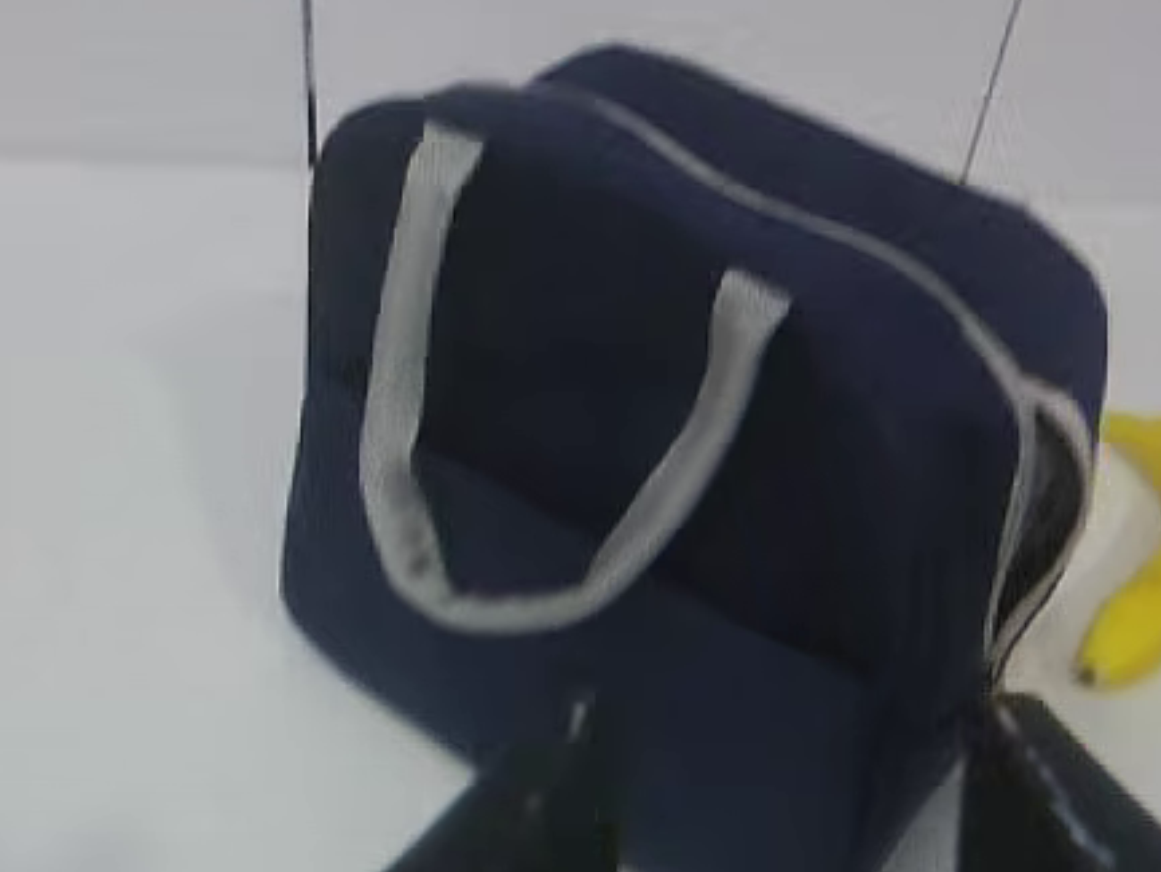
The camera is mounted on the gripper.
[request] How wide is the bag seen at x=703, y=406 from the gripper's point of view?
(1) 32 centimeters
(2) 22 centimeters
(3) 15 centimeters
[reply] 2
